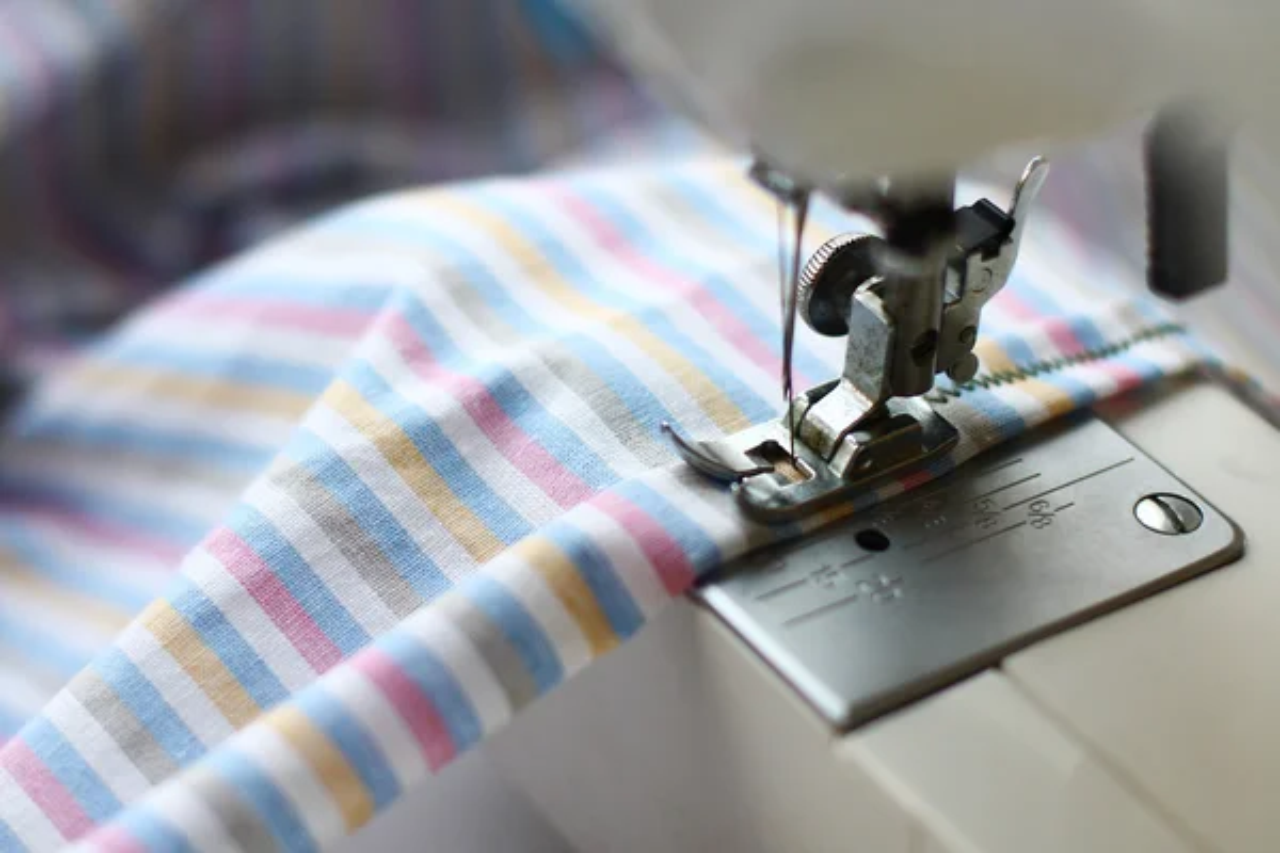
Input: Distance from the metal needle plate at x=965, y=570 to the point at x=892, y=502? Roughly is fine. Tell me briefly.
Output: Close to 12 mm.
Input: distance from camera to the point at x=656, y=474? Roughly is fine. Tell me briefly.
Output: Roughly 247 mm.
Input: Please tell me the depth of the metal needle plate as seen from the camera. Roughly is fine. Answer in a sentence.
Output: I'd estimate 238 mm.
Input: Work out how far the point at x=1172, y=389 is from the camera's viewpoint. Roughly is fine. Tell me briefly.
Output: Around 264 mm.
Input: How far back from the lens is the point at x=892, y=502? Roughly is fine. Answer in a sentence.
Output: I'd say 245 mm.
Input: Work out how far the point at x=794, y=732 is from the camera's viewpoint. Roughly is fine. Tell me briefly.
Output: Roughly 230 mm.
